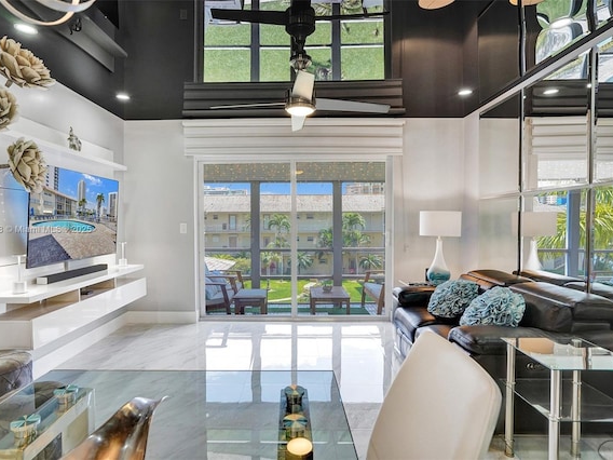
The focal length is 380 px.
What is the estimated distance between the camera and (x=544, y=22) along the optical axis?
325cm

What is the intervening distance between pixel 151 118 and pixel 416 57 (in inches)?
131

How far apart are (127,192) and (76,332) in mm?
1763

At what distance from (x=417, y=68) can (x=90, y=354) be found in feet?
15.7

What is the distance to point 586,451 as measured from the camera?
2.12m

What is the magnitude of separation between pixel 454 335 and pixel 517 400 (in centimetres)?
47

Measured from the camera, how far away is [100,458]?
1.21m

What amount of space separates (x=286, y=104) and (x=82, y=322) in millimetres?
2431

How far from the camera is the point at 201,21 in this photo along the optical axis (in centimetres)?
474

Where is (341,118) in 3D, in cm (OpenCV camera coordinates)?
(43, -136, 469)

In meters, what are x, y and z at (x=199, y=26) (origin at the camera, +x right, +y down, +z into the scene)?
(-1.34, -2.53, 4.74)

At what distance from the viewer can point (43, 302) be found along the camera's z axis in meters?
3.01

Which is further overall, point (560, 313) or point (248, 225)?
point (248, 225)

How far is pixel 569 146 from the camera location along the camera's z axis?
2854 millimetres

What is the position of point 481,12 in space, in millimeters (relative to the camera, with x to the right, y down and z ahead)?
(1927, -2392, 4262)

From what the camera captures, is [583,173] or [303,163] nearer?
[583,173]

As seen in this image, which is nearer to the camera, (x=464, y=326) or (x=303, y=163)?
(x=464, y=326)

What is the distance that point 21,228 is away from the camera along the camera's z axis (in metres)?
2.84

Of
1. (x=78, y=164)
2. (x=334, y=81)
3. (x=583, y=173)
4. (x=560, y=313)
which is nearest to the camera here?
(x=560, y=313)

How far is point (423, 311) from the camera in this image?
11.1 feet

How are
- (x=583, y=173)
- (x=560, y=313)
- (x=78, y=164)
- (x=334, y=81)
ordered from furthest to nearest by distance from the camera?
(x=334, y=81) → (x=78, y=164) → (x=583, y=173) → (x=560, y=313)

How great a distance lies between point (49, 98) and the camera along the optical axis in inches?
129

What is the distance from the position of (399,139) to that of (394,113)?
32 cm
